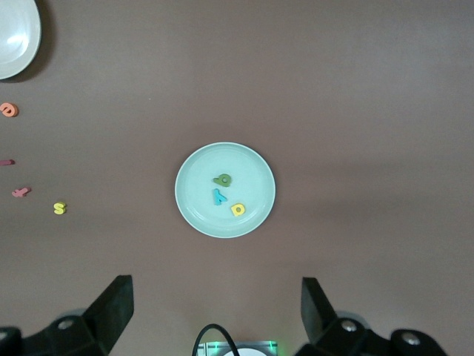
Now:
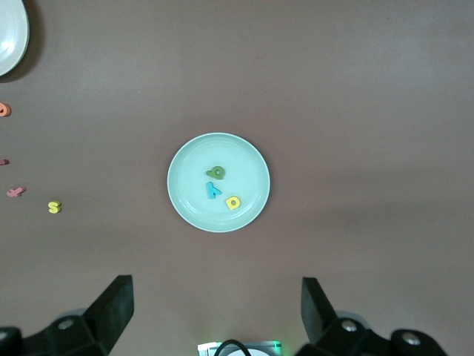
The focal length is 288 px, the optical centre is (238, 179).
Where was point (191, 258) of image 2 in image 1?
[194, 261]
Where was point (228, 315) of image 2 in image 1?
[228, 316]
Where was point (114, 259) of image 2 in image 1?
[118, 261]
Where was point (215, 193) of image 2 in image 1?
[221, 200]
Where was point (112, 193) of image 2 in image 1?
[119, 196]
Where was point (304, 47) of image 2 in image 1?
[313, 62]
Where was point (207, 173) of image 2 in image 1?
[213, 180]
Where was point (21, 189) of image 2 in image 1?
[26, 189]
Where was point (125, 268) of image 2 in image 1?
[129, 270]
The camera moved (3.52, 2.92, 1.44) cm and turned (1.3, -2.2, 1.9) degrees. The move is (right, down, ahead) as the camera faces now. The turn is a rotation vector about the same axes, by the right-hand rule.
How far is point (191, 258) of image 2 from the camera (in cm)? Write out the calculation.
Same point in image 1: (194, 261)
Lens distortion: small
Without the rotation = (194, 261) rotated by (-1.3, 2.2, -1.9) degrees = (208, 269)
Parallax in x = 208 − 191 = 17 px
Pixels from centre = 208 − 238 = -30 px
Depth = (focal length × move right − pixels from centre × move ahead) / parallax = (288 × 3.52 − (-30) × 1.44) / 17 = (1013.76 − (-43.2)) / 17 = 1056.96 / 17 = 62.2 cm
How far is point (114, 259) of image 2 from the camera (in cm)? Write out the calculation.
Same point in image 1: (118, 261)
Lens distortion: small
Without the rotation = (118, 261) rotated by (-1.3, 2.2, -1.9) degrees = (133, 271)
Parallax in x = 133 − 114 = 19 px
Pixels from centre = 133 − 238 = -105 px
Depth = (focal length × move right − pixels from centre × move ahead) / parallax = (288 × 3.52 − (-105) × 1.44) / 19 = (1013.76 − (-151.2)) / 19 = 1164.96 / 19 = 61.3 cm
